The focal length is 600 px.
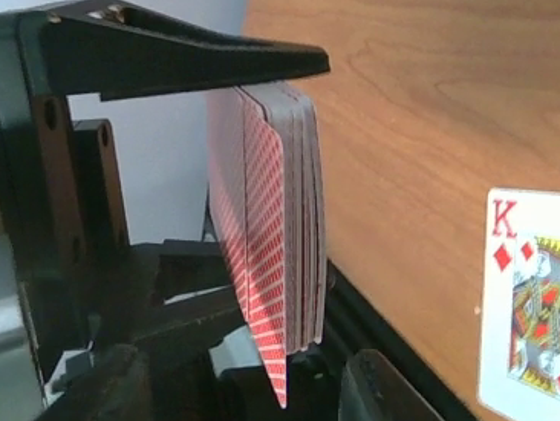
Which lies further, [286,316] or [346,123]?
[346,123]

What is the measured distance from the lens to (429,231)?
0.942 feet

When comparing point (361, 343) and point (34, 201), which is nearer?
point (34, 201)

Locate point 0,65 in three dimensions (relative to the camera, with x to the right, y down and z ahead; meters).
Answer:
(-0.066, -0.034, 0.136)

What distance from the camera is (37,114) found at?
0.472 ft

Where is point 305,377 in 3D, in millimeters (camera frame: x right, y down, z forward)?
(14, 97, 361)

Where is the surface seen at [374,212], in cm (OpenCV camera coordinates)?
(5.1, 0.0, 33.0)

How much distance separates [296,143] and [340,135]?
23.5 cm

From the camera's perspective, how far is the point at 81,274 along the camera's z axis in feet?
0.61

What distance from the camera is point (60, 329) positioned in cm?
18.6

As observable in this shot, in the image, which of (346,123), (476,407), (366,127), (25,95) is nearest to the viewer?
(25,95)

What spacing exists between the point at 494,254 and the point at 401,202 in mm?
67

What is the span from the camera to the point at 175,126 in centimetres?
57.6

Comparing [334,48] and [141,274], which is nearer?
[141,274]

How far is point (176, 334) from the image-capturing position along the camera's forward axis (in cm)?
17.7

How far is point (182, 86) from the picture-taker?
151mm

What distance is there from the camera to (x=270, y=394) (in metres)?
0.34

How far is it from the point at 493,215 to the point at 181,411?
0.17 metres

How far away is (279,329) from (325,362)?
9.49 inches

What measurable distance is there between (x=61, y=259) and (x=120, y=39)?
0.06 m

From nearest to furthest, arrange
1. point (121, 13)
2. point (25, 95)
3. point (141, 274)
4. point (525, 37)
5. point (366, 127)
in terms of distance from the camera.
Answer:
point (25, 95), point (121, 13), point (141, 274), point (525, 37), point (366, 127)

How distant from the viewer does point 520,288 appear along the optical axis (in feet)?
0.77

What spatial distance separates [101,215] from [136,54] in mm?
78
